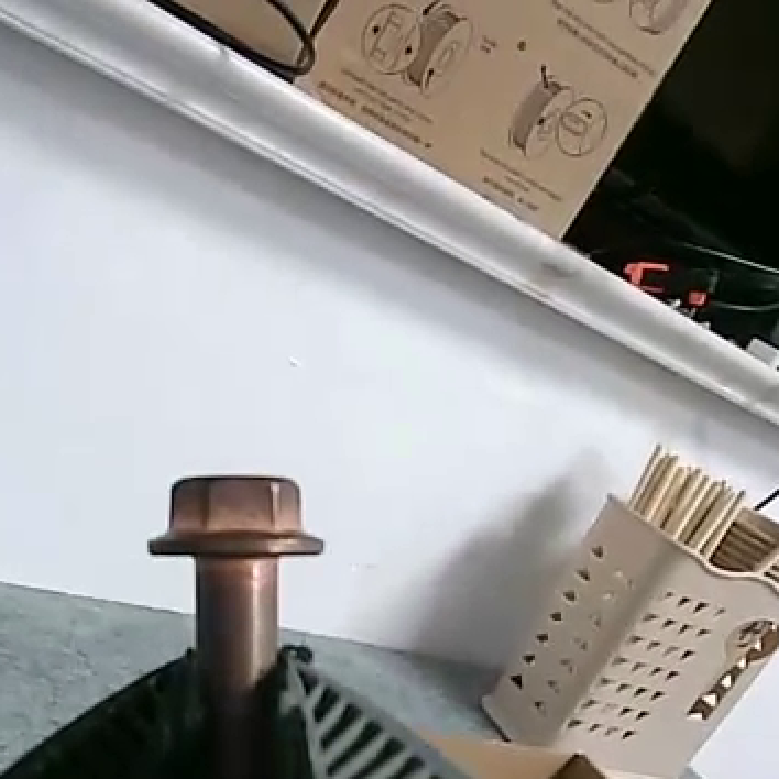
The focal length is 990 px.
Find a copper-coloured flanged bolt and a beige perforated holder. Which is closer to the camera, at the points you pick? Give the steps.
Copper-coloured flanged bolt: pixel (236, 659), depth ~ 11.5 cm
Beige perforated holder: pixel (654, 641), depth ~ 59.3 cm
Compare the depths: 11.5 < 59.3
Closer: copper-coloured flanged bolt
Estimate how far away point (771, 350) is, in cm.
64.4
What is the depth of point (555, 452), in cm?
63.2
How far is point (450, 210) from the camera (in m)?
0.47
